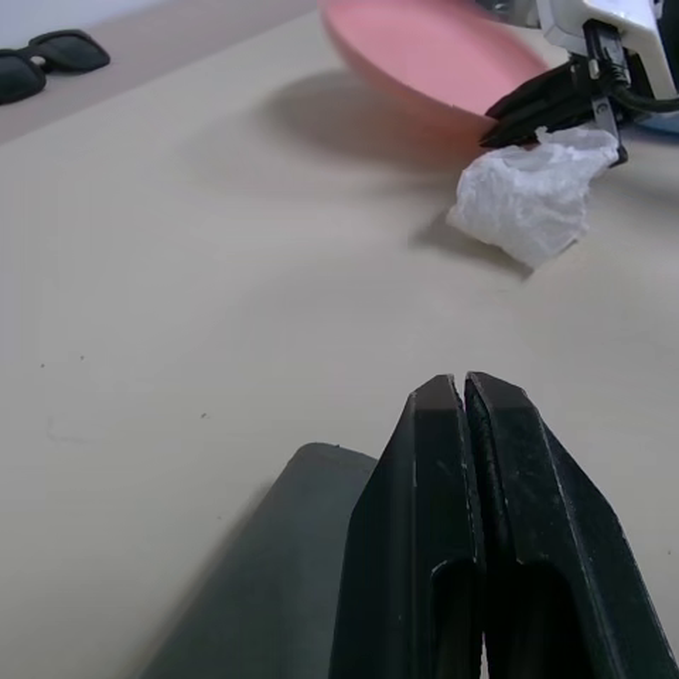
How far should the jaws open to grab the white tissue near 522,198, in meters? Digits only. 0.058
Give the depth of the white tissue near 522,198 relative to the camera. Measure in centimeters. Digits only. 26.8
